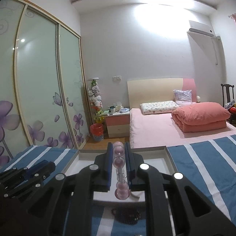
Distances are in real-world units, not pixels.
Measured point to point, the point at (107, 32) and the point at (39, 129) are 222cm apart.
The distance from the camera to the point at (31, 61) is 83cm.
The point at (56, 113) is at a depth of 134cm.
